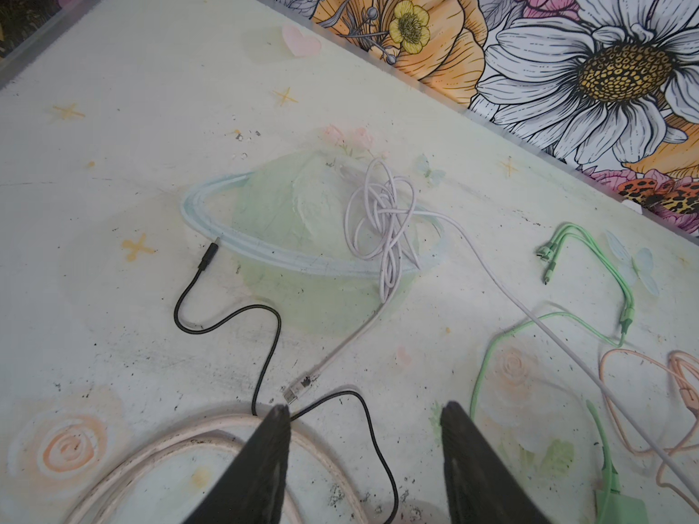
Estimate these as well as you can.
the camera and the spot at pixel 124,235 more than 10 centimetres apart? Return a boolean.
True
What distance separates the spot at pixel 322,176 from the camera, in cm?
Approx. 33.8 centimetres
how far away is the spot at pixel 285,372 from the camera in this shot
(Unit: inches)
Approx. 10.5 inches
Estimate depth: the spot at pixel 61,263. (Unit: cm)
Approx. 24.6 centimetres
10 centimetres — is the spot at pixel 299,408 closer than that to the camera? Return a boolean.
False
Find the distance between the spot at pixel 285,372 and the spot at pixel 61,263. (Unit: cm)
Approx. 18.5 centimetres
